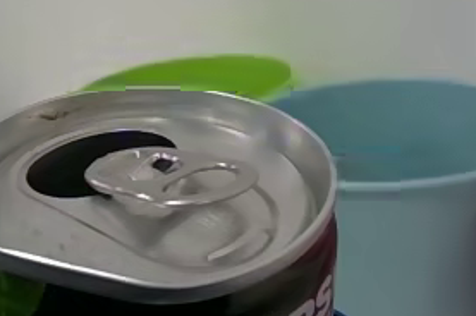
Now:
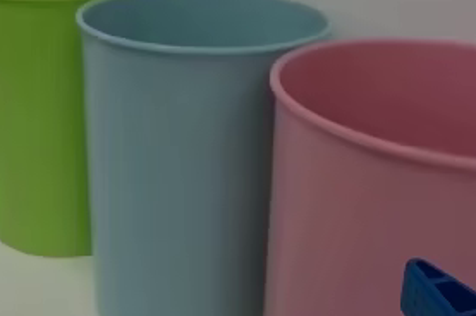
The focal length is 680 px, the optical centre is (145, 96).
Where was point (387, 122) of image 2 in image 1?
out of view
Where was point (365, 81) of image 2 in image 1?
out of view
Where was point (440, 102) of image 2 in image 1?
out of view
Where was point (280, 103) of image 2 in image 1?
out of view
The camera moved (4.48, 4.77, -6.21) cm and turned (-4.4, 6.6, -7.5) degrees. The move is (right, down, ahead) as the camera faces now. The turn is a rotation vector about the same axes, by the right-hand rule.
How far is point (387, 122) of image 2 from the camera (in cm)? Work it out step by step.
Same point in image 1: out of view, so can't triangulate
Depth: about 38.6 cm
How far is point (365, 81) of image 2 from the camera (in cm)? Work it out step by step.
Same point in image 1: out of view, so can't triangulate
Depth: about 38.1 cm
